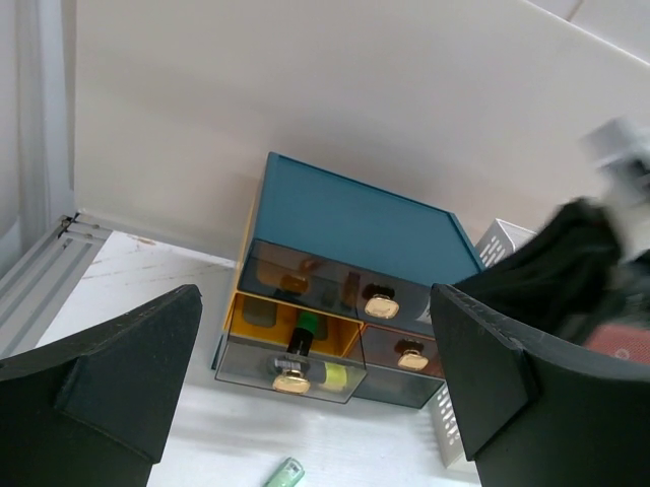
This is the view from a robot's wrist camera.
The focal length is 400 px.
Q: What about the green highlighter, within 210 mm of the jaw tips? Return JSON.
A: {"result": false}
